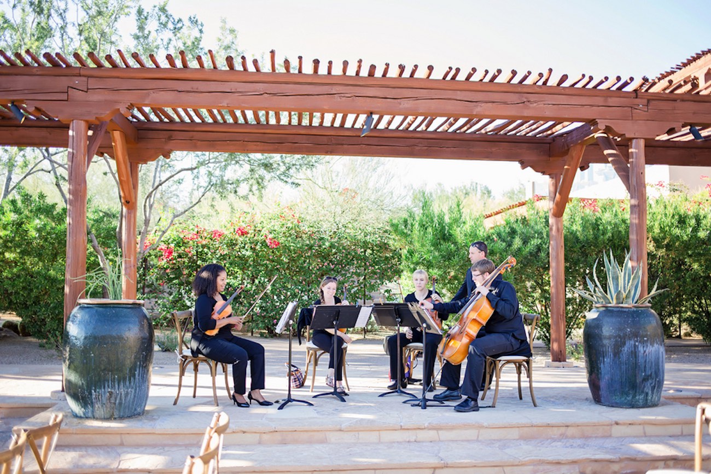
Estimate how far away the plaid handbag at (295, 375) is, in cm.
654.7
